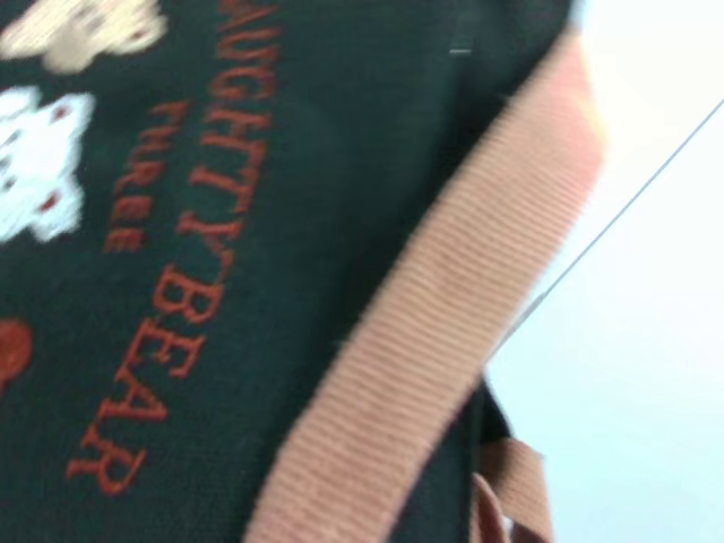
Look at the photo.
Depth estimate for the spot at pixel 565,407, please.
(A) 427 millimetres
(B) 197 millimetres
A
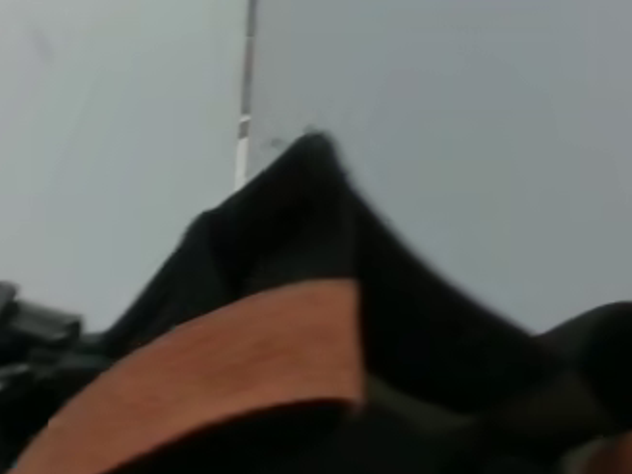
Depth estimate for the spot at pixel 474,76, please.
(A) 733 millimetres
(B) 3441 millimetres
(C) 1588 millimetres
A
